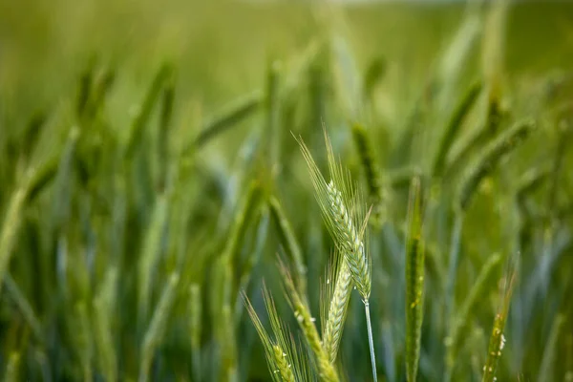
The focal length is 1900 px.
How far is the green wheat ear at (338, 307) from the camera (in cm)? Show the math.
Edges: (344, 258), (323, 349)
Real span ≈ 6.0 cm
Span in pixels = √((344 - 323)² + (349 - 258)²) = 93 px
Distance = focal length · real span / span in pixels = 1900 · 6.0 / 93 = 122.6 cm
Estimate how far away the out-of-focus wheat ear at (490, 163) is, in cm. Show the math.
Edges: (533, 121), (460, 205)
Real span ≈ 8.2 cm
Span in pixels = √((533 - 460)² + (205 - 121)²) = 111 px
Distance = focal length · real span / span in pixels = 1900 · 8.2 / 111 = 140.4 cm
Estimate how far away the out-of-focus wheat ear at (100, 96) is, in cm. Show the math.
Edges: (109, 69), (88, 117)
Real span ≈ 4.3 cm
Span in pixels = √((109 - 88)² + (117 - 69)²) = 52 px
Distance = focal length · real span / span in pixels = 1900 · 4.3 / 52 = 157.1 cm
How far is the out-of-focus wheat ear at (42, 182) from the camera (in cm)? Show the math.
Edges: (59, 161), (26, 197)
Real span ≈ 3.9 cm
Span in pixels = √((59 - 26)² + (197 - 161)²) = 49 px
Distance = focal length · real span / span in pixels = 1900 · 3.9 / 49 = 151.2 cm
